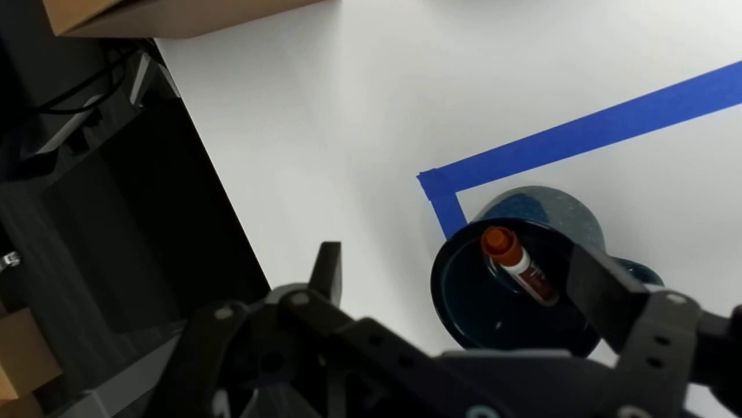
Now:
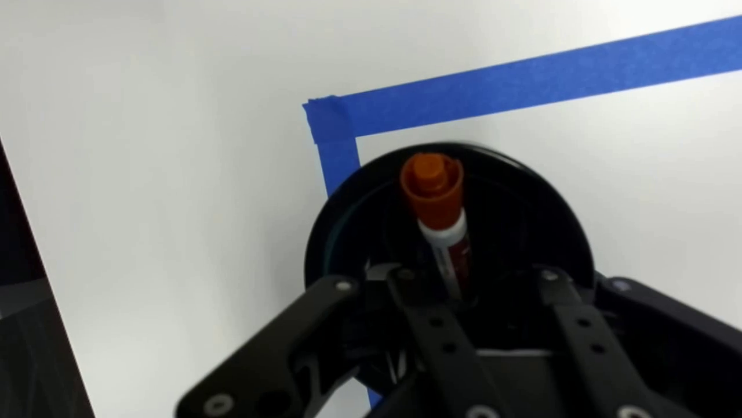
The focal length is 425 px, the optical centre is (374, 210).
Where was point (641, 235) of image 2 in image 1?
[685, 237]
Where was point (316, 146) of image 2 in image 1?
[430, 201]
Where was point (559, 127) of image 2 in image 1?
[601, 167]
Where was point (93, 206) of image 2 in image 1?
[297, 256]
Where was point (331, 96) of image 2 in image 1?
[433, 169]
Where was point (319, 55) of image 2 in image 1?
[421, 143]
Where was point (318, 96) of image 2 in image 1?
[425, 169]
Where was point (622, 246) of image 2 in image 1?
[671, 246]
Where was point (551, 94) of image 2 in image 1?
[590, 145]
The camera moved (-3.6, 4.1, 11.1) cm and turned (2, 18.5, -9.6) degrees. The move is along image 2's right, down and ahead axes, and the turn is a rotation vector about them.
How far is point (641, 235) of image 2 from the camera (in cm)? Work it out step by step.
Same point in image 1: (685, 237)
Lens distortion: small
Without the rotation = (685, 237) rotated by (-2, -18.5, 9.6) degrees = (503, 280)
Shift in x = 503 - 641 = -138 px
Pixels from centre = 503 - 374 = 129 px
Depth = (focal length · move right - pixels from centre · move ahead) / shift = (425 · (-3.6) - 129 · 11.1) / (-138) = (-1530 - 1431.9) / (-138) = -2961.9 / (-138) = 21.5 cm
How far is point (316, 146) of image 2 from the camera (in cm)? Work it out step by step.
Same point in image 1: (430, 201)
Lens distortion: small
Without the rotation = (430, 201) rotated by (-2, -18.5, 9.6) degrees = (292, 214)
Shift in y = 214 - 146 = 68 px
Pixels from centre = 214 - 210 = 4 px
Depth = (focal length · move down - pixels from centre · move ahead) / shift = (425 · 4.1 - 4 · 11.1) / 68 = (1742.5 - 44.4) / 68 = 1698.1 / 68 = 25.0 cm
